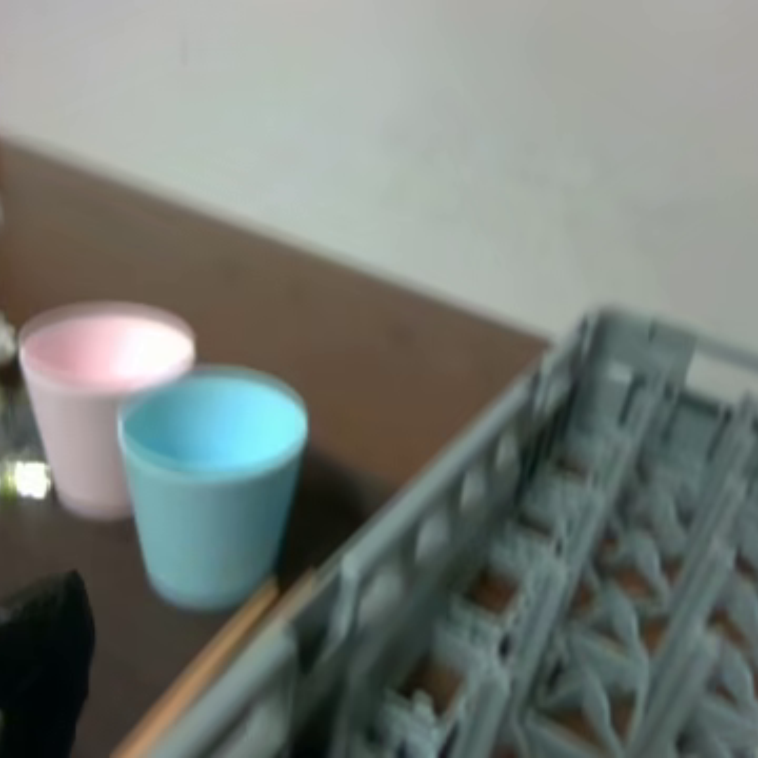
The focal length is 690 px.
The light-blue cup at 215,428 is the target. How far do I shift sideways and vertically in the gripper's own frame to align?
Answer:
10.6 centimetres left, 8.5 centimetres down
